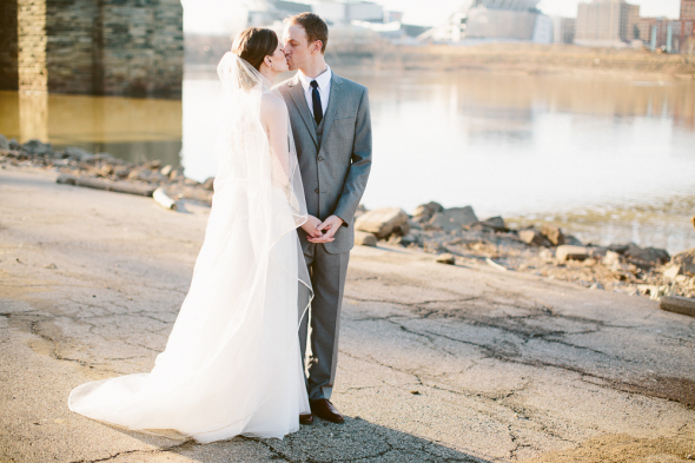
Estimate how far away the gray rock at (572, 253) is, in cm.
745.7
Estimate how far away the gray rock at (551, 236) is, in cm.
871.1
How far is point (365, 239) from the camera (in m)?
7.105
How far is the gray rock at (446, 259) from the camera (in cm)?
641.4
